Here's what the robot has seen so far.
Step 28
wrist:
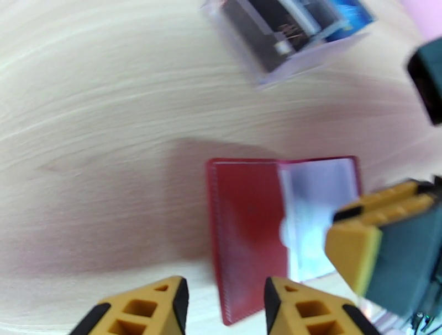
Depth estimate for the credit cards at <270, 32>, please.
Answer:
157 mm
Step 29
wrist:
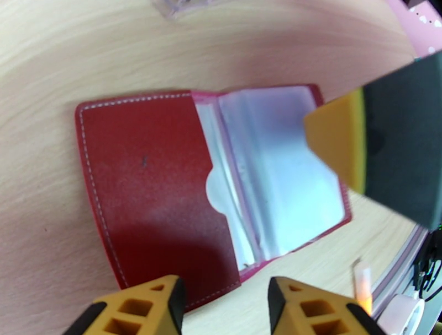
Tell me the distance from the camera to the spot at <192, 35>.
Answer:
129 mm
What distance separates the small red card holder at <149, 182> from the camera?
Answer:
103 mm
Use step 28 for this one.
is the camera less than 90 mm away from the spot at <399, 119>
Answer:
No
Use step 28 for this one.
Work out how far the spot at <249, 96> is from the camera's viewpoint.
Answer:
182 mm
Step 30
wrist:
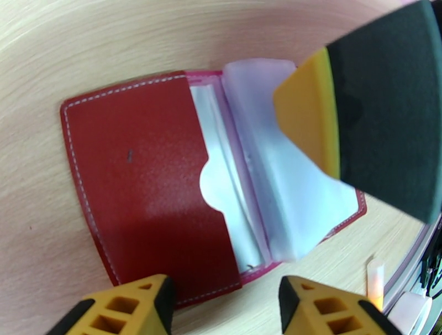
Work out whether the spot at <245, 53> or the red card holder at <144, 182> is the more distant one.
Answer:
The spot at <245, 53>
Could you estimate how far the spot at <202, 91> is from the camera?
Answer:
102 mm
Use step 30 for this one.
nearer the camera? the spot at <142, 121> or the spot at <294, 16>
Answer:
The spot at <142, 121>
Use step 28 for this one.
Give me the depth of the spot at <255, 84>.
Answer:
184 mm
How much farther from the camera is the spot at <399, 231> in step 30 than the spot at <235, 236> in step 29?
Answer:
49 mm
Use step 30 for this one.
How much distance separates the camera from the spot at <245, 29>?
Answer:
118 mm
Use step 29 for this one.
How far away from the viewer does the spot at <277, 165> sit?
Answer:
130 mm
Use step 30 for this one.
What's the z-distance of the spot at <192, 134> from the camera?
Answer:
97 mm
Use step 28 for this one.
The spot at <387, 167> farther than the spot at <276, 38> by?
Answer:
56 mm
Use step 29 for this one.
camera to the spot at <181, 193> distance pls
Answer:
109 mm
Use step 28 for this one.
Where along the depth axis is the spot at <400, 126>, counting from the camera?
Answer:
228 mm
